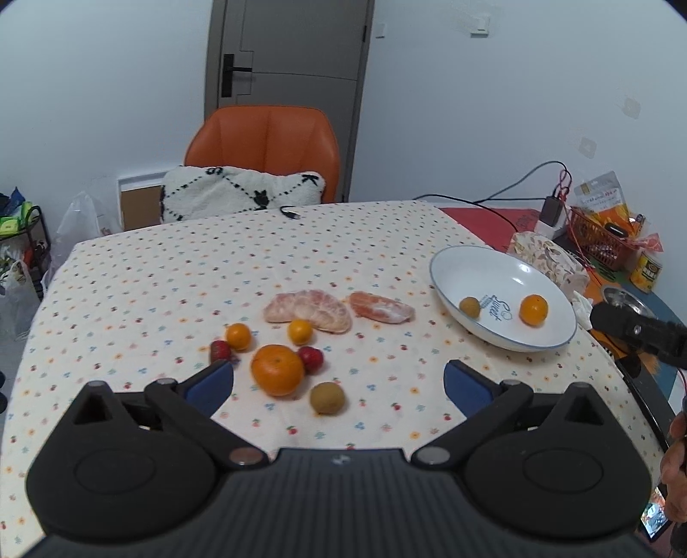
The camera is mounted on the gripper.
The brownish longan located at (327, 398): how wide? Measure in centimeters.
3
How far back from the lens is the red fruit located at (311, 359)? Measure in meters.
0.26
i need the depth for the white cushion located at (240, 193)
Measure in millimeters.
819
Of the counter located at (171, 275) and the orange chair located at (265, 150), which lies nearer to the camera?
counter
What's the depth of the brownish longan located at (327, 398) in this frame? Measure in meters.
0.23
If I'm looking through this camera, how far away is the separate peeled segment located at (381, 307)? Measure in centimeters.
33
